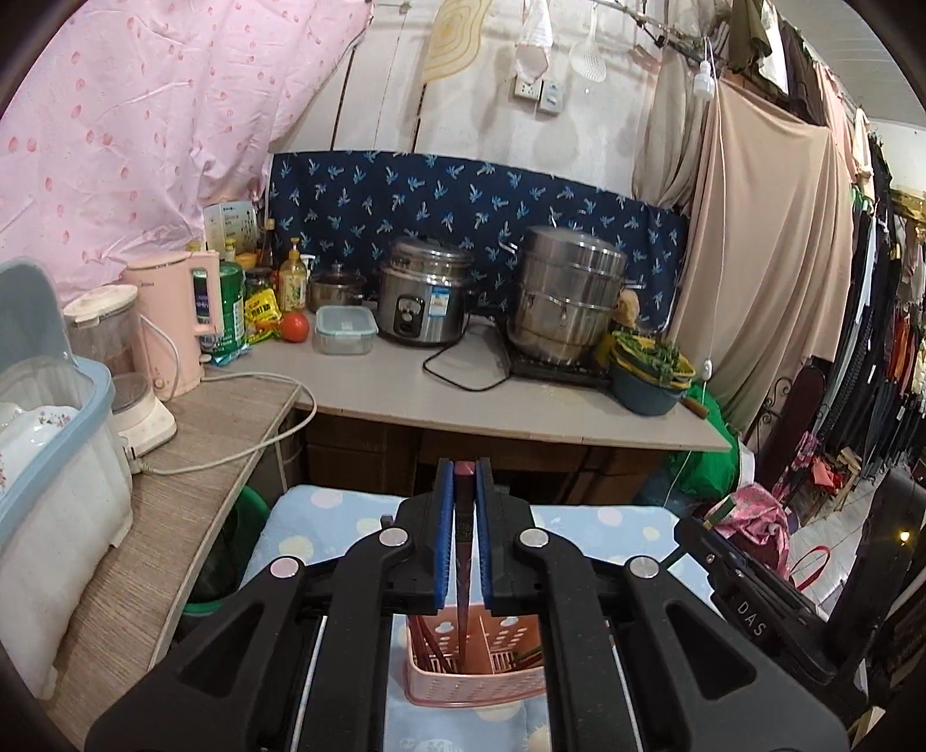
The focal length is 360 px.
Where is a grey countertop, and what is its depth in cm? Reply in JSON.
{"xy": [405, 400], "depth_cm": 70.1}
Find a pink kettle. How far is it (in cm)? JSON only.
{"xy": [180, 324], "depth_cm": 46.7}
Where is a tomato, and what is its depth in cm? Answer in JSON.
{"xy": [296, 327], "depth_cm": 81.1}
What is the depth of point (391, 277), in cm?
85.9
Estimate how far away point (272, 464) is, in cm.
65.8
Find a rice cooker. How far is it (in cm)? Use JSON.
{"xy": [423, 301], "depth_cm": 85.9}
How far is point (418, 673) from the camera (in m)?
0.182
